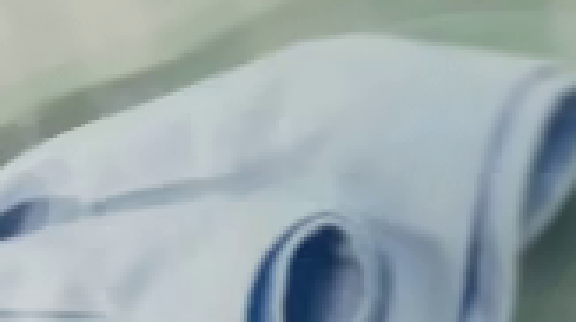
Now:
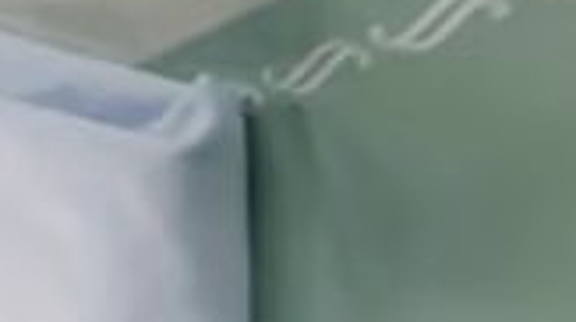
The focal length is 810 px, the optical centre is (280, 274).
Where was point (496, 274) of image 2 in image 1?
out of view
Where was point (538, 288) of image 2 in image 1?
out of view
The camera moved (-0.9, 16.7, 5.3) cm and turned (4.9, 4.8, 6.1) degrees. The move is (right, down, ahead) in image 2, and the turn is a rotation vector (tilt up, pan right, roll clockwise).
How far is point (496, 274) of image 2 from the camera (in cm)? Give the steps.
Match in image 1: out of view, so can't triangulate
Estimated depth ≈ 19.9 cm
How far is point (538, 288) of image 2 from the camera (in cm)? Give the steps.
Match in image 1: out of view, so can't triangulate
Estimated depth ≈ 19.3 cm
